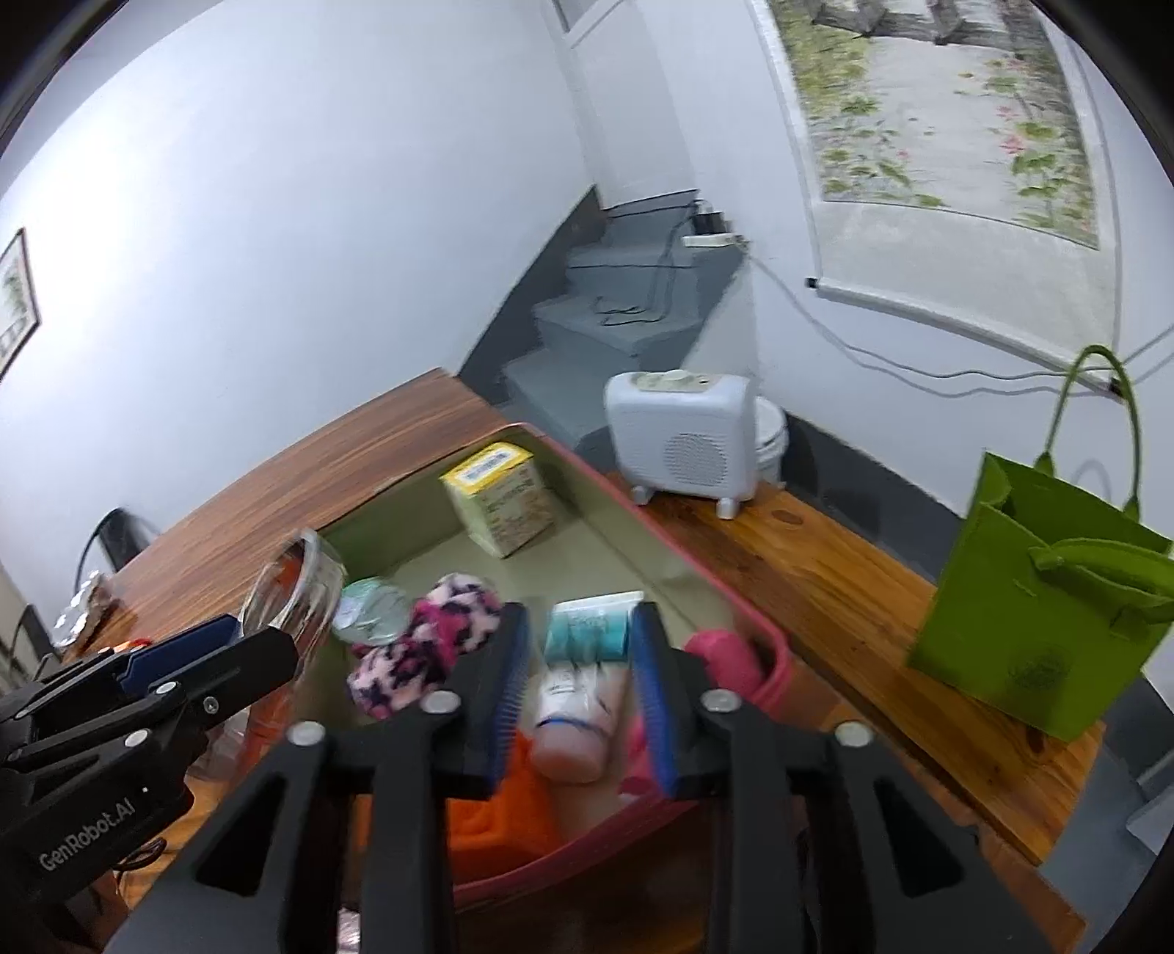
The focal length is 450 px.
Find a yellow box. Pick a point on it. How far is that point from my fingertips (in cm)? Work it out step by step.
Where the fingertips would meet: at (580, 625), depth ≈ 12.9 cm
Yellow box: at (502, 505), depth ≈ 26.7 cm
Forward = object depth - fingertip depth = 26.7 - 12.9 = 13.8 cm
Right of the fingertips ≈ -4.6 cm
Down from the fingertips ≈ -3.4 cm
Distance = √(forward² + right² + down²) = √(13.8² + (-4.6)² + (-3.4)²) = 14.9 cm
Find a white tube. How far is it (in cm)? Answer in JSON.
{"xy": [580, 704], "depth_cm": 16.0}
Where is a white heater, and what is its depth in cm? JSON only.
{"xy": [682, 440], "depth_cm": 67.4}
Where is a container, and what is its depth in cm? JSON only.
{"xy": [654, 536], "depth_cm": 18.3}
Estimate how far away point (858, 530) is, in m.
1.141
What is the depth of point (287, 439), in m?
1.674
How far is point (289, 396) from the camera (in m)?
1.601
